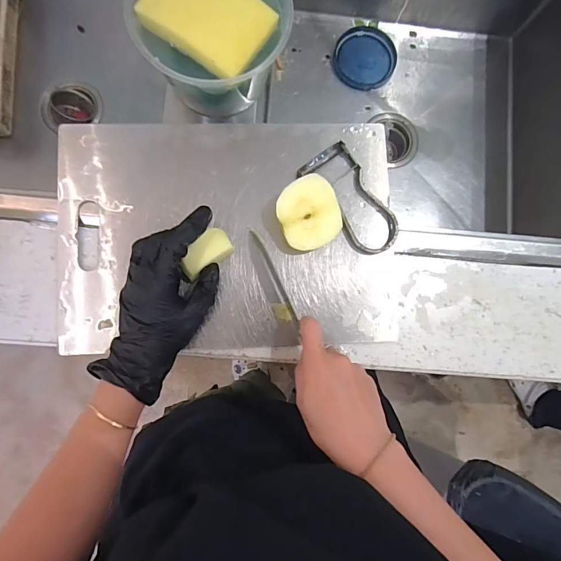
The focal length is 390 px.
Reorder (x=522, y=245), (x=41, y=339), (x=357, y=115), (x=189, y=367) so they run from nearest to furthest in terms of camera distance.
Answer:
1. (x=41, y=339)
2. (x=522, y=245)
3. (x=357, y=115)
4. (x=189, y=367)

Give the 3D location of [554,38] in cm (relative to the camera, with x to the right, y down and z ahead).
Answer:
(45.9, -40.5, 65.3)

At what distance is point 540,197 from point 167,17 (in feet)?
2.09

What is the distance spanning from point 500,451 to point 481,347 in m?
0.96

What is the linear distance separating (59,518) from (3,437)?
1083mm

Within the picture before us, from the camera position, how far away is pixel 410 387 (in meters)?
1.15

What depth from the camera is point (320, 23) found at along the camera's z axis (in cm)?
74.1

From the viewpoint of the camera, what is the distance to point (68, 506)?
0.27 m

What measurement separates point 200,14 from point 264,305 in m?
0.27

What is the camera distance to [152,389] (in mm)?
335

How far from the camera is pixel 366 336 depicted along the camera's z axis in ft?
1.29

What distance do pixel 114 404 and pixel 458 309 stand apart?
0.34 meters

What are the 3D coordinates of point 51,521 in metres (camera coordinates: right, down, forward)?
(-0.156, 0.164, 0.266)

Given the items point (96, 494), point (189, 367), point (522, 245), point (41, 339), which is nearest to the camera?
point (96, 494)

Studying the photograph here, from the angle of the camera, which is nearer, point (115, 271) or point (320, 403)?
point (320, 403)

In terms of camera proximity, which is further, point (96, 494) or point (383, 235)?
point (383, 235)

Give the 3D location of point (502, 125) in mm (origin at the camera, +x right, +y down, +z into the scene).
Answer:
(429, -298, 752)

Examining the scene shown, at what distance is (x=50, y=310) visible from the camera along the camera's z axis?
1.254 feet

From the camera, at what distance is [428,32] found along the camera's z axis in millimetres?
764

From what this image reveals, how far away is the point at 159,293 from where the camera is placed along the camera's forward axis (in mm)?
324

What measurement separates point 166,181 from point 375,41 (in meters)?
0.57

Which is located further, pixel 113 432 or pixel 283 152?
pixel 283 152

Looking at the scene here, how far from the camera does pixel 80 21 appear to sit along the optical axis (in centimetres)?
71.1
